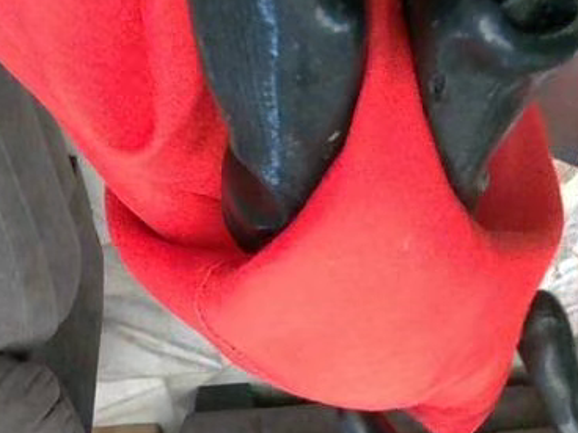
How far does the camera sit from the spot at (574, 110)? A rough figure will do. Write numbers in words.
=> Twenty-eight centimetres
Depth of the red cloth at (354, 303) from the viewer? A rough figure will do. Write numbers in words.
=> Seven centimetres
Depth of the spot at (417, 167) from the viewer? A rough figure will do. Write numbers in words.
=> Six centimetres
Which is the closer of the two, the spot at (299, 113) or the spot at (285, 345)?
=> The spot at (299, 113)
